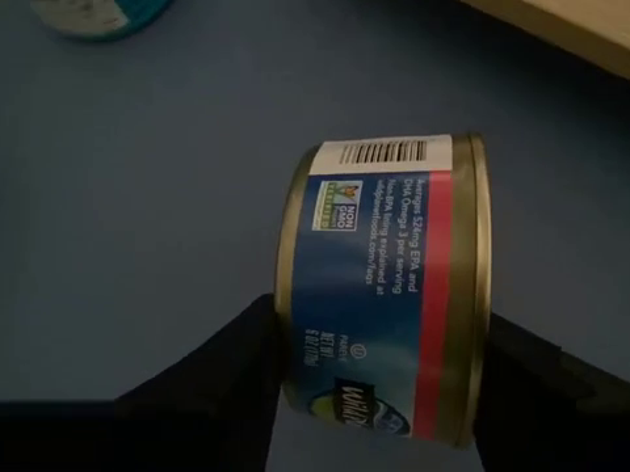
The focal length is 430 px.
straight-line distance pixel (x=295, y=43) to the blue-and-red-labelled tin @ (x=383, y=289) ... 6.1 inches.
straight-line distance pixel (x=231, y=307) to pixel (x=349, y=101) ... 4.0 inches.
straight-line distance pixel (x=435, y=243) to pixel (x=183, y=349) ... 4.9 inches.
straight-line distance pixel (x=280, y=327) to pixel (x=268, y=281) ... 3.3 inches.
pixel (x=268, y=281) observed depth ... 6.8 inches.
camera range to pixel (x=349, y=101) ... 7.4 inches.
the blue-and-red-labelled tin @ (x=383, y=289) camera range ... 3.2 inches.
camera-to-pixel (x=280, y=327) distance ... 3.5 inches.
